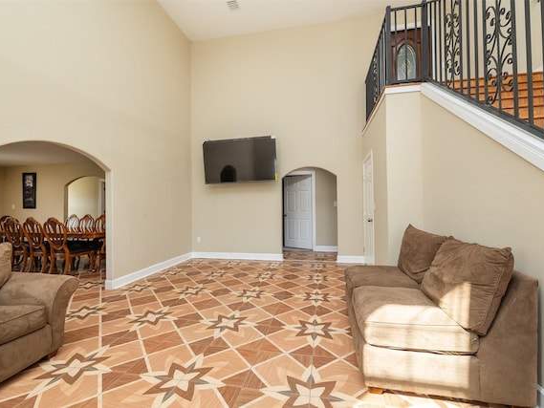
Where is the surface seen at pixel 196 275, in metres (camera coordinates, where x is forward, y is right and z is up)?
(4.43, -1.25, -1.19)

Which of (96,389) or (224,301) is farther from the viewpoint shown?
(224,301)

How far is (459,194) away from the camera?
2.35 m

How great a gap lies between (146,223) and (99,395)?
124 inches

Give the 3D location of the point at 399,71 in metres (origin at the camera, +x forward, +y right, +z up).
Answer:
(5.58, 2.64, 2.76)

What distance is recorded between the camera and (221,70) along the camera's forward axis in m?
5.97

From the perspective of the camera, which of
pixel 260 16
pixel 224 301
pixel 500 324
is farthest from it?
pixel 260 16

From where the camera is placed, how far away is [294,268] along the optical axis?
4876 millimetres

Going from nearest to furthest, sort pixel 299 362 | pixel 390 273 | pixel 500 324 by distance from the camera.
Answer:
pixel 500 324
pixel 299 362
pixel 390 273

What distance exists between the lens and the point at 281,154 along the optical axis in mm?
5656

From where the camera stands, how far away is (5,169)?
8152mm

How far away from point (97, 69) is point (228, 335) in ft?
12.2

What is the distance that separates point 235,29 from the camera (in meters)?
5.70

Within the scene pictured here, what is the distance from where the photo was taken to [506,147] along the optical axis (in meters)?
1.71

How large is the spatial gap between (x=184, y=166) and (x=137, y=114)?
1.62 meters

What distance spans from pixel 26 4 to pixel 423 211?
471cm

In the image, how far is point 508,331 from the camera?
1.40 m

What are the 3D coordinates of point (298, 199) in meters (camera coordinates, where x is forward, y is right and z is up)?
(7.31, 0.73, 0.13)

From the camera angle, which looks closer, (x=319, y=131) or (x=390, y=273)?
(x=390, y=273)

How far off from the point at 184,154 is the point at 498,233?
5.34 meters

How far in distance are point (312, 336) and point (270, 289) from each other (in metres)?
1.44

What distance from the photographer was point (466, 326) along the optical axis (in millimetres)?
1446

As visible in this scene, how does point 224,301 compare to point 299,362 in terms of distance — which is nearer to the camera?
point 299,362
